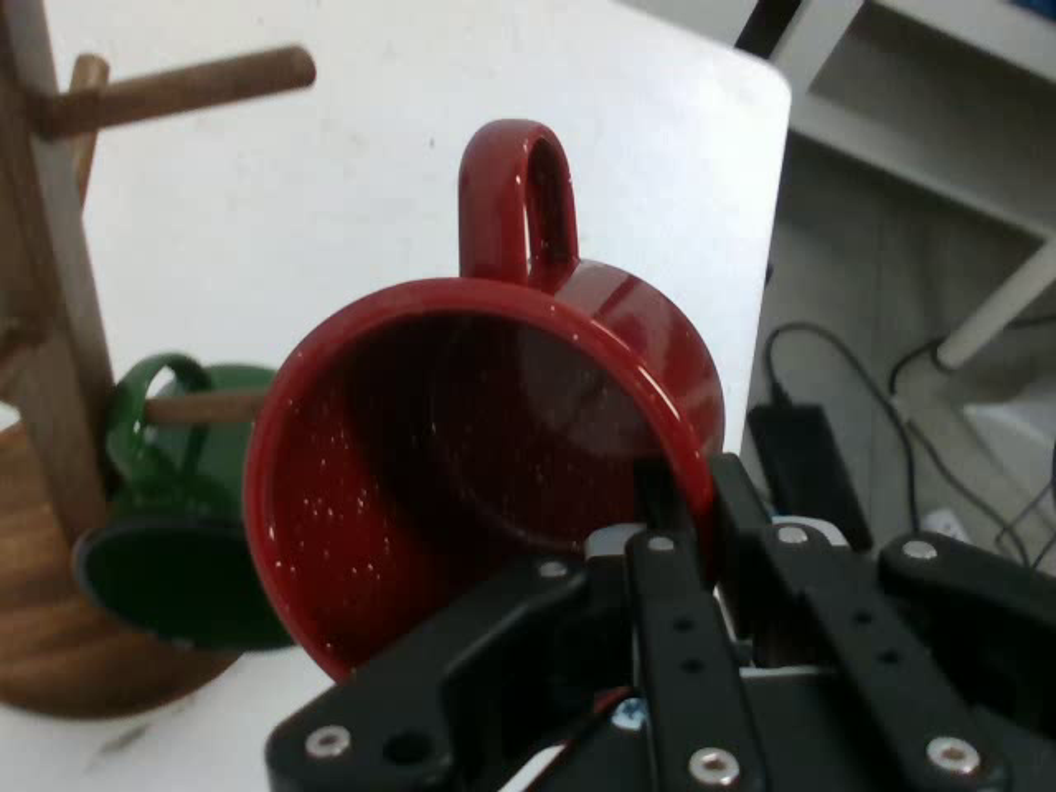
Input: Picture a shutter sliding down over the image from the top. Which gets covered first: the wooden peg at pixel (240,78) or the red mug at pixel (459,424)?
Output: The wooden peg.
Input: Suppose a leash fixed at the camera lets a toy go as far as the dark wooden mug tree at pixel (71,660) at most. Could the toy get to the red mug at pixel (459,424)?
Output: Yes.
Input: Where would the wooden peg at pixel (240,78) land, top or bottom, once the image is given a quarter-turn clockwise?
Output: Top.
Input: If the wrist camera were rolled a half turn about its viewing axis before the shot, which side of the wooden peg at pixel (240,78) would the dark wooden mug tree at pixel (71,660) appear on, left or right?
Output: Right.
Input: Putting the green mug at pixel (170,565) and the red mug at pixel (459,424) in a lunchbox without changing their sideways order in the image, on which side does the green mug at pixel (170,565) end up: left or right?
Output: Left.
Input: Which side of the dark wooden mug tree at pixel (71,660) do I nudge, right or left, so it ends up closer to the middle of the image?
Output: Left.
